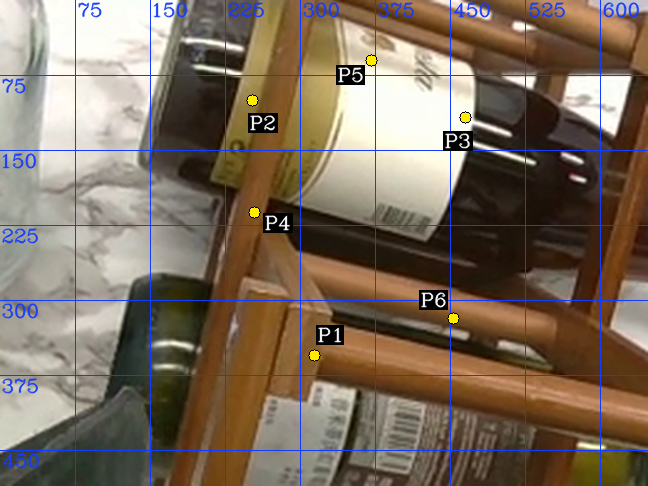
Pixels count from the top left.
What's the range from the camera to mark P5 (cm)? 34.2 cm
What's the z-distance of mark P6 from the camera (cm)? 30.9 cm
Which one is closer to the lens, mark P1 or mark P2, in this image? mark P1
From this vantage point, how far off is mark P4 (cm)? 30.2 cm
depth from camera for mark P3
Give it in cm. 34.3 cm
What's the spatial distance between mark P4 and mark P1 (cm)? 10.6 cm
